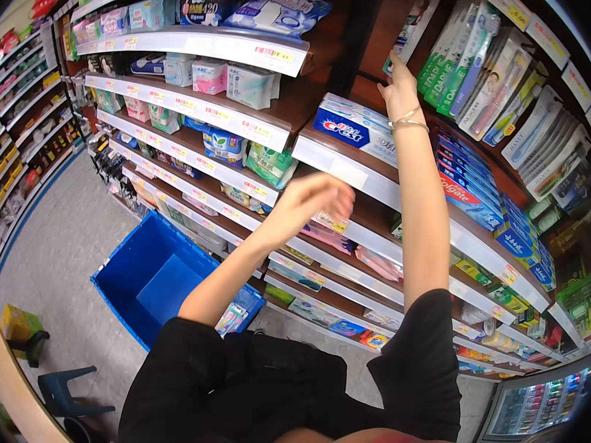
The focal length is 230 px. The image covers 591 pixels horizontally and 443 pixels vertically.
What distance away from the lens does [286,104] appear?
435 millimetres

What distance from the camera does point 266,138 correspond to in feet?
1.28

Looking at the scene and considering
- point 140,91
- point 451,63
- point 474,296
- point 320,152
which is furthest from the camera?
point 474,296

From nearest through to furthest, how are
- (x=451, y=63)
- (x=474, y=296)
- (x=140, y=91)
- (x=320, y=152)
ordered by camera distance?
(x=451, y=63) → (x=320, y=152) → (x=140, y=91) → (x=474, y=296)

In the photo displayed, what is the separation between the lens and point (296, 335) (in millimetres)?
1324

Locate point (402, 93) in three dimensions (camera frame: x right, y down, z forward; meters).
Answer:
(0.157, -0.182, 0.264)

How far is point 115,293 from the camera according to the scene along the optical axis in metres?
0.72

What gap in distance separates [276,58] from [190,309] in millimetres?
406

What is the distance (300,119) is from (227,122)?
5.61 inches

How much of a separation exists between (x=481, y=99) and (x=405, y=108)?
0.16 m

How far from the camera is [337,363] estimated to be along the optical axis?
0.52 meters

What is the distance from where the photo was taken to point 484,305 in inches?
18.71

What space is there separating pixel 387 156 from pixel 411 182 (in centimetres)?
11.7

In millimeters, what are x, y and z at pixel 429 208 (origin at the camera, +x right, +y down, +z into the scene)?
(175, -17, 261)

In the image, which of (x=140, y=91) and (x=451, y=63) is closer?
(x=451, y=63)

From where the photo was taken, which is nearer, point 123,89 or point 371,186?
point 371,186

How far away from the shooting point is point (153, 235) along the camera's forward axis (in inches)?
34.69

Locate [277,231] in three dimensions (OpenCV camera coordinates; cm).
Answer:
(-2.1, 1.1, 26.8)

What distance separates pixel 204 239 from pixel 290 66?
36.60 inches

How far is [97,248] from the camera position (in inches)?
50.15

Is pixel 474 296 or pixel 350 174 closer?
pixel 350 174

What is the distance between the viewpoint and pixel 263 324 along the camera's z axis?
4.368ft

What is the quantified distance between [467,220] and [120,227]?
2014 mm
